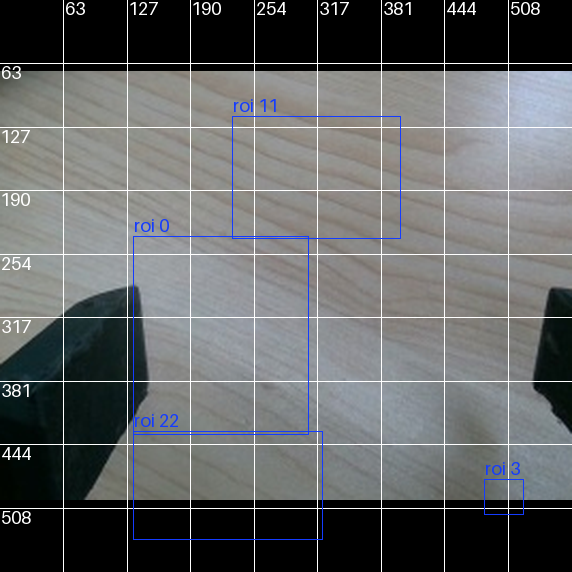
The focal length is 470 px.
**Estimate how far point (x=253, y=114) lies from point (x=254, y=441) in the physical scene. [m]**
I'd say 0.116 metres.

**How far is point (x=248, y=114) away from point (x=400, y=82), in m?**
That's roughly 0.061 metres.

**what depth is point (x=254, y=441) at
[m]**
Looks like 0.115 metres.

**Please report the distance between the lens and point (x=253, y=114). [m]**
I'd estimate 0.171 metres.

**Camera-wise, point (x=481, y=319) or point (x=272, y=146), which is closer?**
Point (x=481, y=319) is in front.

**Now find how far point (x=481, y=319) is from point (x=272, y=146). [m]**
About 0.091 metres, straight-line.

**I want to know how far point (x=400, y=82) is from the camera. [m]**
Somewhere near 0.178 metres.

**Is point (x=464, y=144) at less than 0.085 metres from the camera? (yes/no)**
no

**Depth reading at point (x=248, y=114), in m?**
Somewhere near 0.171 metres.

